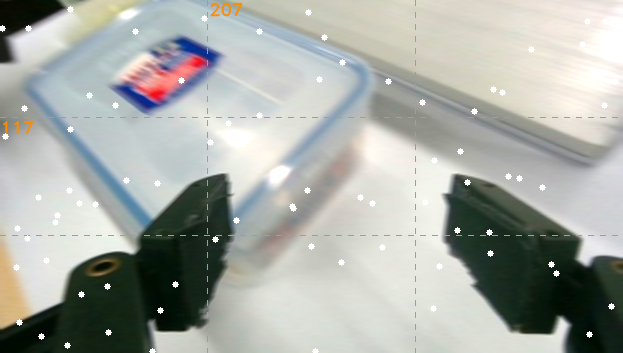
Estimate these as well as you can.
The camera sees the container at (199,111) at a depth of 0.164 metres.
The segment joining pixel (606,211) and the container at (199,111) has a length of 0.215 metres.
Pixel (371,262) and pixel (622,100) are 0.169 metres apart.
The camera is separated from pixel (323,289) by 0.168 metres.
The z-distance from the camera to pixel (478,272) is 0.085 metres.
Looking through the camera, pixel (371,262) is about 0.171 metres away.
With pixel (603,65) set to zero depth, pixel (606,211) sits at -0.033 metres.
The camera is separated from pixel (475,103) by 0.200 metres.
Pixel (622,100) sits 0.180 metres from the camera.
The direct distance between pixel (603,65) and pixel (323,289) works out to 0.217 metres.
